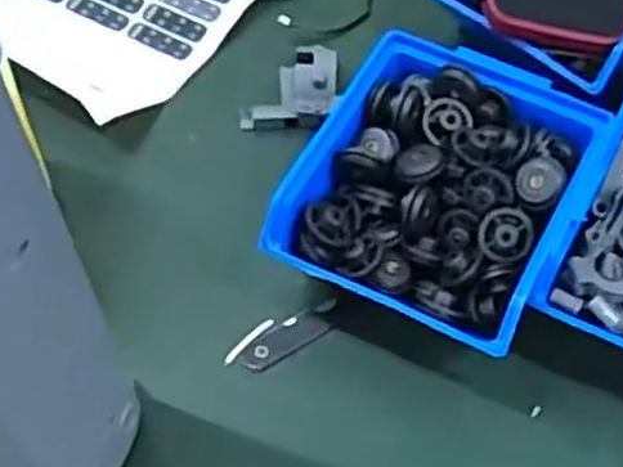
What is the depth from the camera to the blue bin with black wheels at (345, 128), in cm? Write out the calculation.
Edges: (309, 140), (548, 254)
Actual span across the view ≈ 12.4 cm
Span in the image = sqrt((548 - 309)^2 + (254 - 140)^2) = 265 px
Focal length ≈ 900 px
Depth = focal length * actual span / span in the image = 900 * 12.4 / 265 = 42.1 cm
